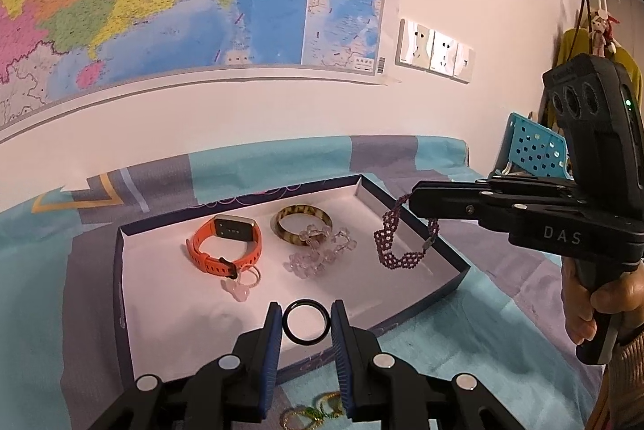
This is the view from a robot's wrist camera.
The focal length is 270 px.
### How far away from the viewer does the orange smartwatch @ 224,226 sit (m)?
0.263

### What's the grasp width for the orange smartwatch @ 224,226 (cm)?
7.0

